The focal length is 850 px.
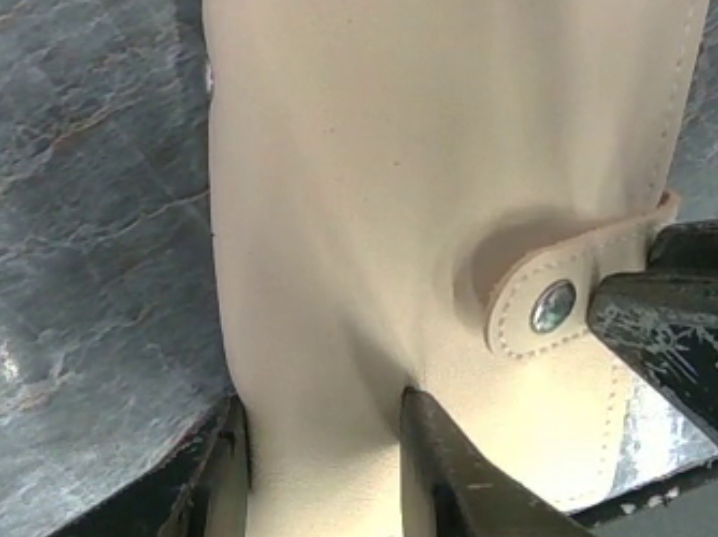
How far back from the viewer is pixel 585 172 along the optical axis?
138 mm

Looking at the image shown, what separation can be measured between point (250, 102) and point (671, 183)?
0.089m

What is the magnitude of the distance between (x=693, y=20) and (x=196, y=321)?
0.309 ft

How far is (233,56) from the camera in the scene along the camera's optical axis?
117 millimetres

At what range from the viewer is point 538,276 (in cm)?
13.6

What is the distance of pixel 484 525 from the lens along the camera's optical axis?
0.291 feet

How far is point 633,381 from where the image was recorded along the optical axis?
0.564ft

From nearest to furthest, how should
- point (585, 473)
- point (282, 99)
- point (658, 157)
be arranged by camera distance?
point (282, 99)
point (658, 157)
point (585, 473)

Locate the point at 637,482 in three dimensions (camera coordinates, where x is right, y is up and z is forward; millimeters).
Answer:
(64, -50, 194)

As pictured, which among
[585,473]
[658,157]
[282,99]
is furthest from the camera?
[585,473]

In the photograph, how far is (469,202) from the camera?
0.133 meters

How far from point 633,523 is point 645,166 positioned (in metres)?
0.097

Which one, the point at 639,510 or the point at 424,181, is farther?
the point at 639,510

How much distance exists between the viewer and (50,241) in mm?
131

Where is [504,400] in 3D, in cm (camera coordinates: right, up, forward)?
(2.7, -2.4, 15.4)

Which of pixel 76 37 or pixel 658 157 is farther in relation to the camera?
pixel 658 157

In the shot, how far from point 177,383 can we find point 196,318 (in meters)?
0.013

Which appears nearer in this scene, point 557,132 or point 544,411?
point 557,132

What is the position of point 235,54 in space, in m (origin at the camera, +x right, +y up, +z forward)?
(-0.017, 0.029, 0.117)

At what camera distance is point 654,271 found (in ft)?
0.479

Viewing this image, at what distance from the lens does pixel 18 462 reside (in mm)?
144

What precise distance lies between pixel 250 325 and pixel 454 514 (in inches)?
2.07

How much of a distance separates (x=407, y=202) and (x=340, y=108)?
1.8 cm
